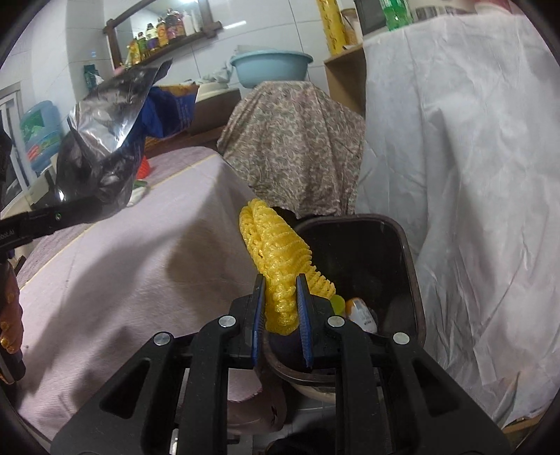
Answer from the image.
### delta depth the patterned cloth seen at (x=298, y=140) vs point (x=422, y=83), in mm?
490 millimeters

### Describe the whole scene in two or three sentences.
A black gripper is holding a yellow fuzzy item above an open dark container in a cluttered indoor space. A table draped in a pale cover runs along the left, with part of another gripper holding shiny dark plastic above it. Wrinkled whitish sheeting hangs on the right, and bottles and a blue tub sit up high in the back.

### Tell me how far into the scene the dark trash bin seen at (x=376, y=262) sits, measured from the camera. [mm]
417 millimeters

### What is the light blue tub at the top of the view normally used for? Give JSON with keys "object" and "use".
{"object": "light blue tub", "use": "holding water or items, e.g. for washing"}

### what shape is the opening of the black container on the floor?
It's roughly a square with rounded corners.

